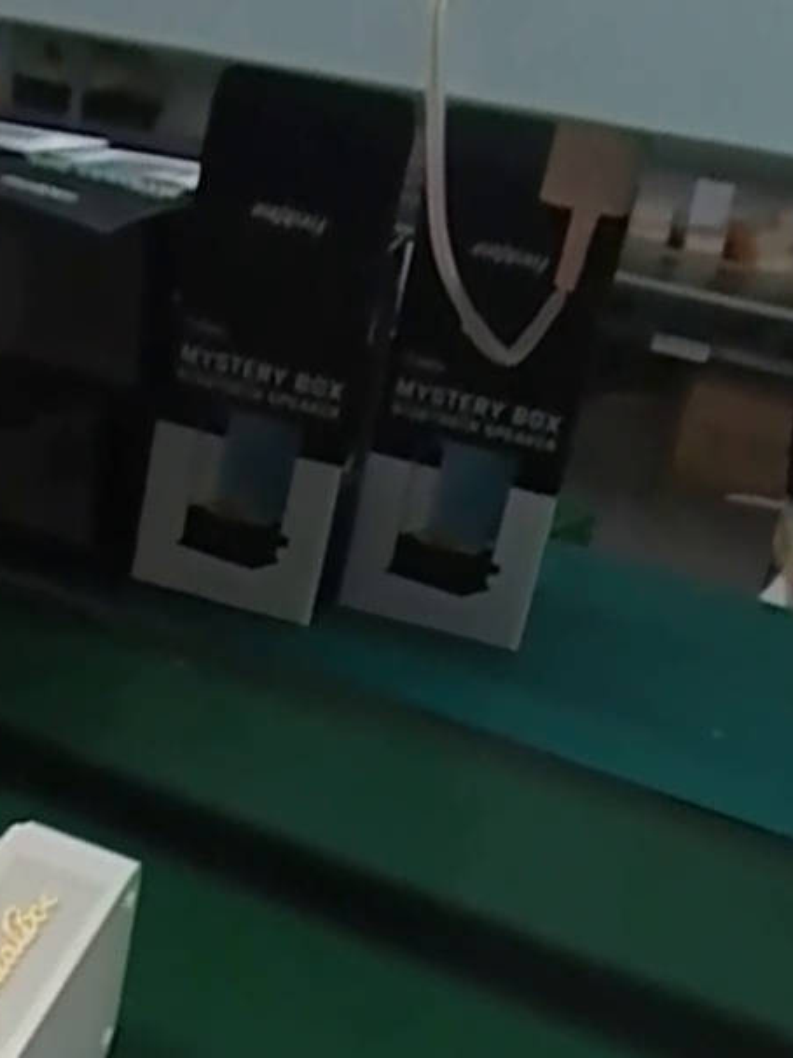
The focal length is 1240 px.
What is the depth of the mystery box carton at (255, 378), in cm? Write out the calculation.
Endpoints: (315, 77), (238, 610)
Real size ≈ 38.0 cm
Apparent size = √((315 − 238)² + (610 − 77)²) = 539 px
Distance from the camera = focal length × real size ÷ apparent size = 1240 × 38.0 ÷ 539 = 87.4 cm
